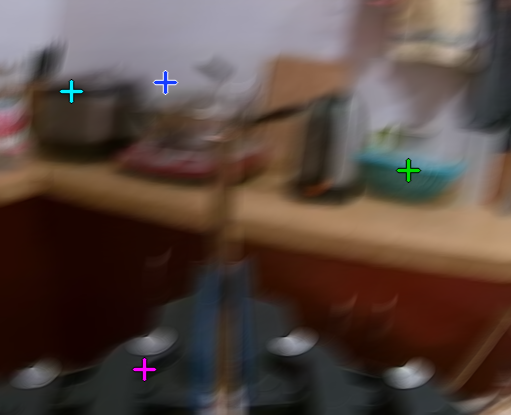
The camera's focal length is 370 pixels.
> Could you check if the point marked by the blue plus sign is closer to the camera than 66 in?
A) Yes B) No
A
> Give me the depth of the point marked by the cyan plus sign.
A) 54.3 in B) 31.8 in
B
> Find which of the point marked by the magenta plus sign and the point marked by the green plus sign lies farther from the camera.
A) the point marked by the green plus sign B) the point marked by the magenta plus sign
A
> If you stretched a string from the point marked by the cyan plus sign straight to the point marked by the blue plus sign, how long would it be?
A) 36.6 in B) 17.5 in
B
